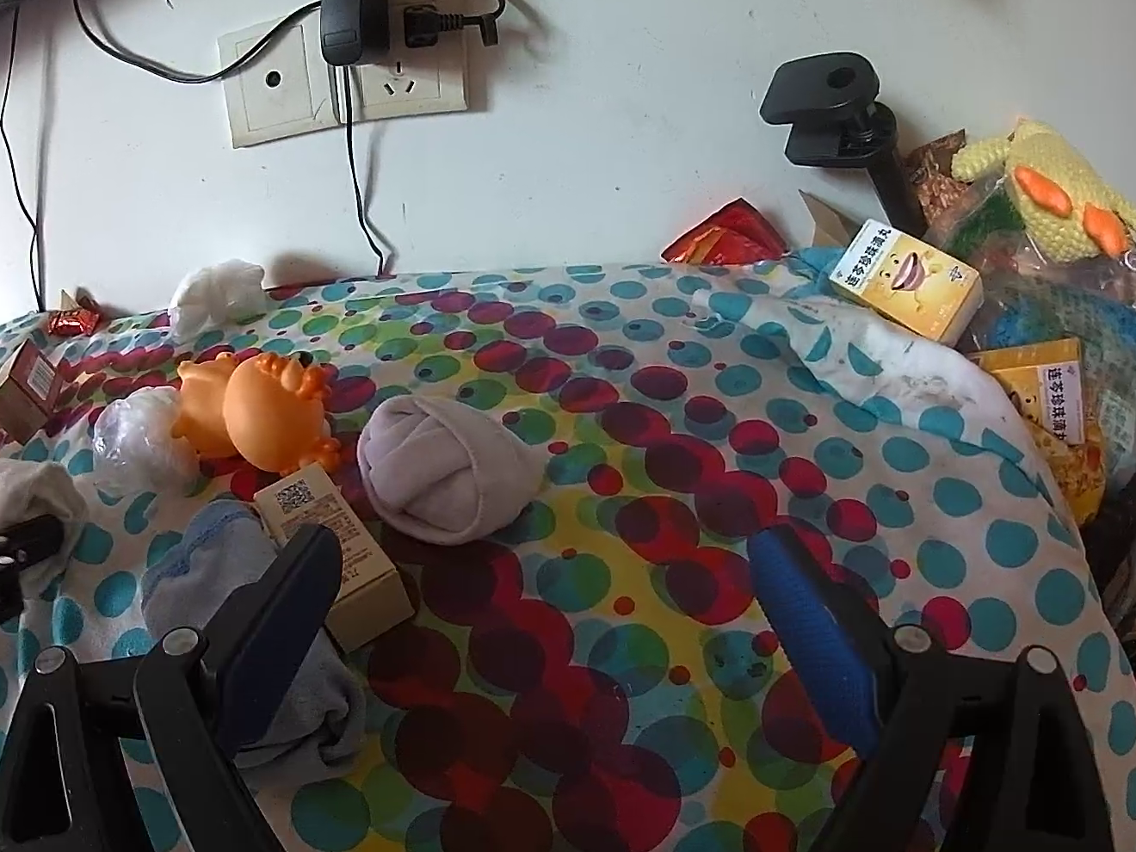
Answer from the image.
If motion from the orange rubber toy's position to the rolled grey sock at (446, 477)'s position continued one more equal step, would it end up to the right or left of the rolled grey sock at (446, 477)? right
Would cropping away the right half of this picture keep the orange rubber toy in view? yes
